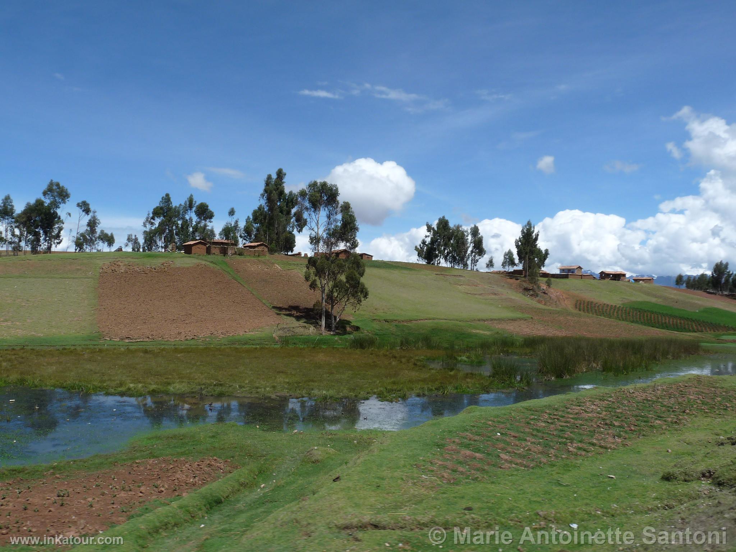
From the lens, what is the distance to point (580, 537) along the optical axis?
280 inches

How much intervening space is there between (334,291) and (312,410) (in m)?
35.5

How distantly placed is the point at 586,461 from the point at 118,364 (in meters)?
28.7

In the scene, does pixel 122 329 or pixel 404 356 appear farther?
pixel 122 329

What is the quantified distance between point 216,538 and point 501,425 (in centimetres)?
880

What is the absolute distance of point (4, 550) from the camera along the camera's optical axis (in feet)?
26.3

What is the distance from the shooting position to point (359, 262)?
5581 cm

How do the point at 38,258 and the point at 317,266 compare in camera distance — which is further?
the point at 38,258

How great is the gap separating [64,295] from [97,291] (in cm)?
393

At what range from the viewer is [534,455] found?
39.5 ft

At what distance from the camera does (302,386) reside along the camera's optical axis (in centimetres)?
2591

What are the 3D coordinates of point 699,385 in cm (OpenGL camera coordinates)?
(1479, -489, -2106)

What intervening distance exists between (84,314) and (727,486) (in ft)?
180

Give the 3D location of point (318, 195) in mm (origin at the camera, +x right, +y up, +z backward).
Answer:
(-6676, 10979, -64188)

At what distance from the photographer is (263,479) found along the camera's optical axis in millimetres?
12117

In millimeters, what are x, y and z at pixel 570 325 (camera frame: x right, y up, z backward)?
(27156, -6578, -63250)

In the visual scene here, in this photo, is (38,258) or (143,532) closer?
(143,532)

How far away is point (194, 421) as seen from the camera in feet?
61.9

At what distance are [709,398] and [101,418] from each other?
2444cm

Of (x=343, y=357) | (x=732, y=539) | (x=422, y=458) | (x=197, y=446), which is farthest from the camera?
(x=343, y=357)

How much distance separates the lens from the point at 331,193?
213ft

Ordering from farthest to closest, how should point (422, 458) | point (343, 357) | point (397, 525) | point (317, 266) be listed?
point (317, 266), point (343, 357), point (422, 458), point (397, 525)

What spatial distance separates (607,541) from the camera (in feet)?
22.3
